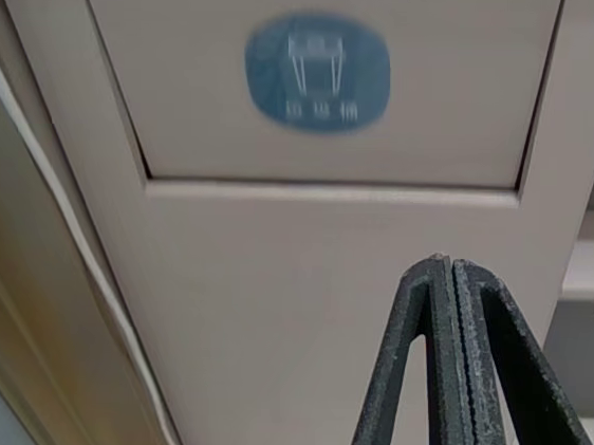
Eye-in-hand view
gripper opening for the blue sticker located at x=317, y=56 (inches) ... 4
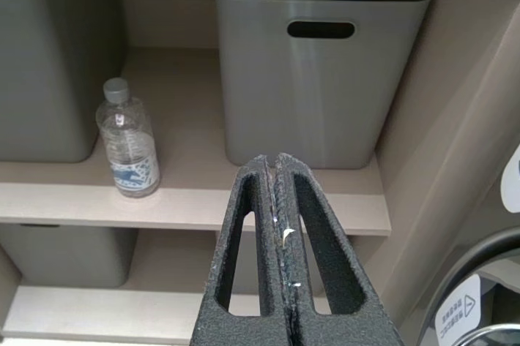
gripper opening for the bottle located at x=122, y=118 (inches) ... 3
